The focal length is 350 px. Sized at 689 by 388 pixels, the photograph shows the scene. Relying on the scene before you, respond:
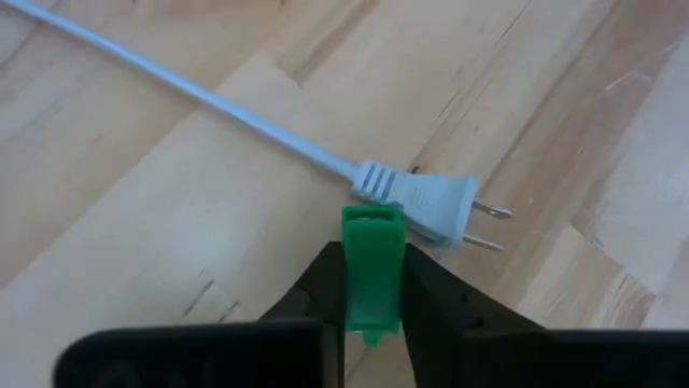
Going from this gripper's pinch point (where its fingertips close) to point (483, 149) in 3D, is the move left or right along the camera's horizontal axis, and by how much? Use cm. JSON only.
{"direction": "right", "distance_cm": 4.2}

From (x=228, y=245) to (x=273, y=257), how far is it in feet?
0.049

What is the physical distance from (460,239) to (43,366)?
0.128m

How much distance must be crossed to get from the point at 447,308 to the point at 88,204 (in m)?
0.110

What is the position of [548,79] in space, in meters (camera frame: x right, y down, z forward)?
(0.083, -0.049, 0.143)

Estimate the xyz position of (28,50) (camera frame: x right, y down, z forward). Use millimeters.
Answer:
(-105, -49, 114)

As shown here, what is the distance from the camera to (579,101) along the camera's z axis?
0.143 meters

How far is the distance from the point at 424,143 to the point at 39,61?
13.3cm

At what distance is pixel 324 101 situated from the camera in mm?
126

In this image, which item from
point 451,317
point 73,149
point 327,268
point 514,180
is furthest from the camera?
point 514,180

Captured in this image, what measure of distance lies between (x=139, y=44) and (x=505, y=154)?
0.139m

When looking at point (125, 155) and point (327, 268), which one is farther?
point (125, 155)

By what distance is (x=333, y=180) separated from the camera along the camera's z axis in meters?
0.121

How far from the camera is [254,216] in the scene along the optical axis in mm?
115

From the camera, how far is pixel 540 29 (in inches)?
5.78

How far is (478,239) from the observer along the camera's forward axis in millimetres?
125

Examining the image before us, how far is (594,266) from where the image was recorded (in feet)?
0.429

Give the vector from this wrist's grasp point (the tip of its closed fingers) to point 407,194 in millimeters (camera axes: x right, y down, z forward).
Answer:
(9, -20, 1)

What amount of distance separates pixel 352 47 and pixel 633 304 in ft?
0.472

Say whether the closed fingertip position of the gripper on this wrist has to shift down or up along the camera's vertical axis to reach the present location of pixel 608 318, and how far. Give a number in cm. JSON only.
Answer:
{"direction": "down", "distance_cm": 2.6}

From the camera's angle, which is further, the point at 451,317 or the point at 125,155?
the point at 125,155

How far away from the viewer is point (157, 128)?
0.116 m

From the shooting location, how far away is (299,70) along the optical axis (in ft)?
0.417

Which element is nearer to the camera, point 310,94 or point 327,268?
point 327,268

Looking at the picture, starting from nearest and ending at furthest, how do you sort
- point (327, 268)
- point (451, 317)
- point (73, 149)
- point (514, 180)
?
point (451, 317), point (327, 268), point (73, 149), point (514, 180)

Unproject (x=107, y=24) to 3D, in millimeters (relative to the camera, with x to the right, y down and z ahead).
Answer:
(-83, -60, 119)

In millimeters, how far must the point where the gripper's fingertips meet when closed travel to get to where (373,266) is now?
13
